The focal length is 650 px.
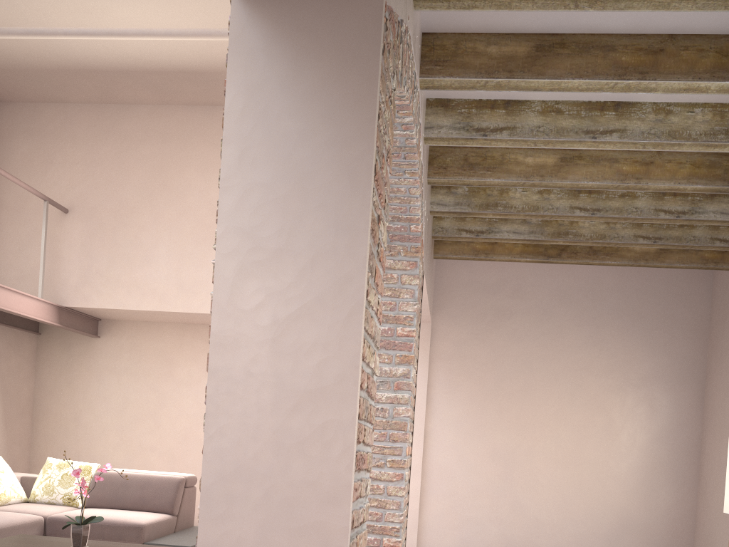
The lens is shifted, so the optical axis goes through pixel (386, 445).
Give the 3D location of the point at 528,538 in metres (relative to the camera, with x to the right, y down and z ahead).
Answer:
(1.33, 0.87, 6.04)

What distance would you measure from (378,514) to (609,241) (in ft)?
9.04

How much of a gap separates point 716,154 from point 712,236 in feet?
3.78

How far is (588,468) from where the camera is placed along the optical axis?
5980 mm

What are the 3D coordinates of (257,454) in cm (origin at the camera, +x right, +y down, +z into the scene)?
(-32, 2, 162)

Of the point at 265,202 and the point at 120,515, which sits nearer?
the point at 265,202

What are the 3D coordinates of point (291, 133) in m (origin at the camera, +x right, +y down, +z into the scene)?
(-0.24, -0.78, 1.61)

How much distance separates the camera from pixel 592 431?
5974 mm

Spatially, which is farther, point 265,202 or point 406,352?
point 406,352

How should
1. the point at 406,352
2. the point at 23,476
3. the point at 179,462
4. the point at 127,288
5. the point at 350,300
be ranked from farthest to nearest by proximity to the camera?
the point at 179,462, the point at 127,288, the point at 23,476, the point at 406,352, the point at 350,300

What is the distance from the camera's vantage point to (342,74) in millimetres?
1595

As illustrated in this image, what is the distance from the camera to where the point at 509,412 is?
6.05 metres

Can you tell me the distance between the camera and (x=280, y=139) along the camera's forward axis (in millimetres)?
1611

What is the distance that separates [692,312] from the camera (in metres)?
5.88

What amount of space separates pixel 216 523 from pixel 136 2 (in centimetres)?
496

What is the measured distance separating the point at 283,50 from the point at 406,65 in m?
0.79

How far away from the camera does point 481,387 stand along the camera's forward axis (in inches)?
239

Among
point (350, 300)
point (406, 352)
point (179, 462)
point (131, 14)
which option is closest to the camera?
point (350, 300)

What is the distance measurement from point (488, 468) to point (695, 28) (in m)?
3.93

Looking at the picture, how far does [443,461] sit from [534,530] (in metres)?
1.06

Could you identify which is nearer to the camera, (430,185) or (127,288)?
(430,185)

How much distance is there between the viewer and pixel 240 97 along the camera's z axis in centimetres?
162

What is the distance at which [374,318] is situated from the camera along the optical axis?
1.90 m
